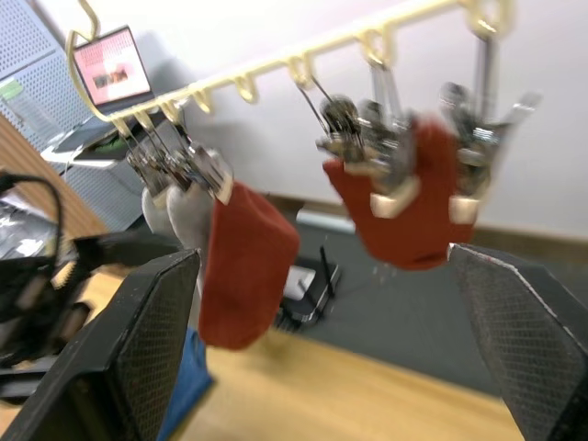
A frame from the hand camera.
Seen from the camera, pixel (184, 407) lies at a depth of 33.5 centimeters.
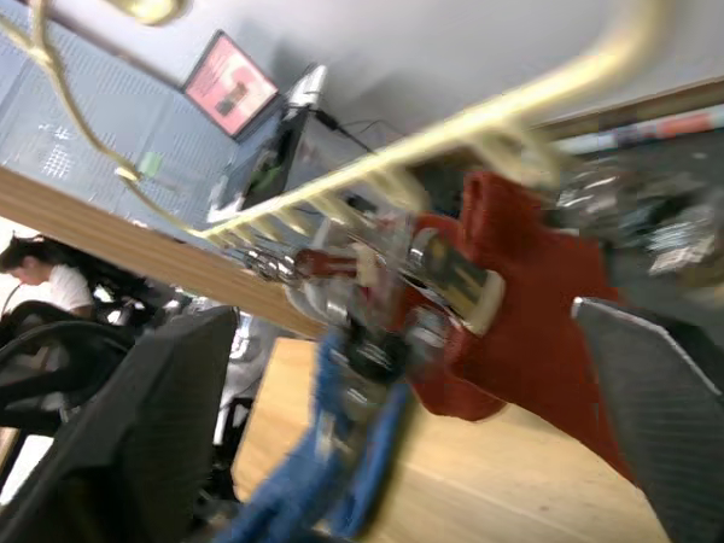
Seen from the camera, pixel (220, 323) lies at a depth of 9.5 centimeters.
